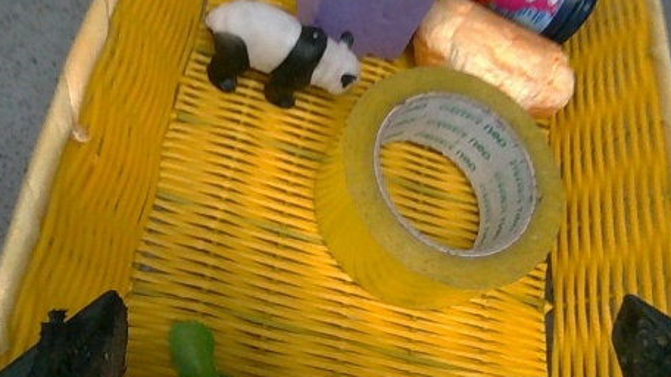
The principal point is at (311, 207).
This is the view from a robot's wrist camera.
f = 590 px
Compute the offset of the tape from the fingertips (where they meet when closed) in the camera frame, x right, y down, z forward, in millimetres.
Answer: (57, -66, 189)
